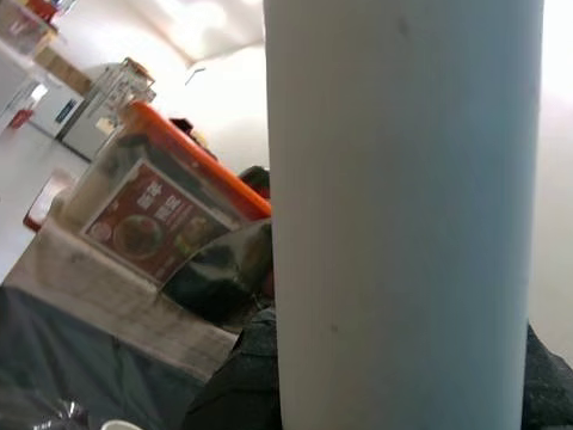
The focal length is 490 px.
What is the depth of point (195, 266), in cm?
102.4
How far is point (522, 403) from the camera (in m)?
0.07
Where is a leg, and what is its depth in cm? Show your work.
Location: (404, 251)
Opposite edges: (276, 262), (529, 262)
Span in pixels = 529 − 276 = 253 px
Actual span ≈ 3.1 cm
Distance from the camera = focal length × actual span / span in pixels = 490 × 3.1 / 253 = 6.0 cm
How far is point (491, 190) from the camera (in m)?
0.06
